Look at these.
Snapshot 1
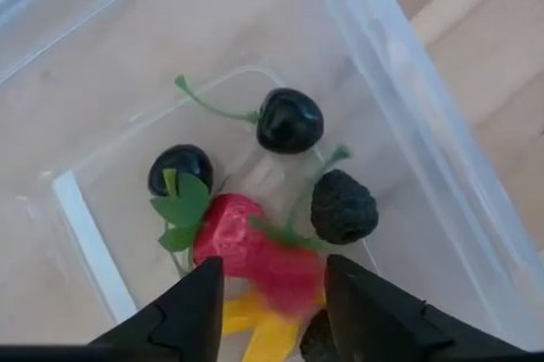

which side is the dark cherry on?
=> left
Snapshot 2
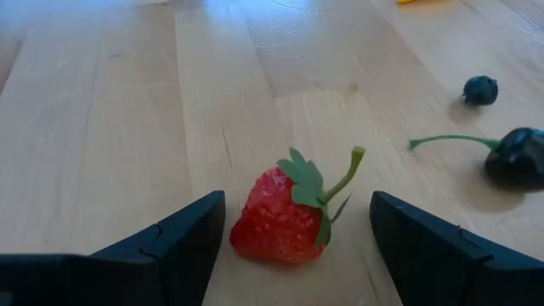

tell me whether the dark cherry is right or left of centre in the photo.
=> right
